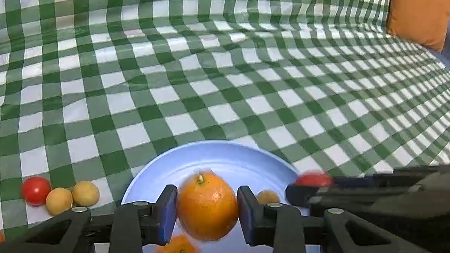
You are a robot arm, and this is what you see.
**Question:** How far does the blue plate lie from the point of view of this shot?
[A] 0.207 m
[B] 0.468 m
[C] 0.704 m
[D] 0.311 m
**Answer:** D

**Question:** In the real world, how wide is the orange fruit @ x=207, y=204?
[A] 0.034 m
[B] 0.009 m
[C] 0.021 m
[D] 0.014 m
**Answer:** A

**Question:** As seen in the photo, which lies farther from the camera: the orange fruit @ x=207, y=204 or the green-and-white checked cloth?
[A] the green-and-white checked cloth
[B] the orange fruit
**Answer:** A

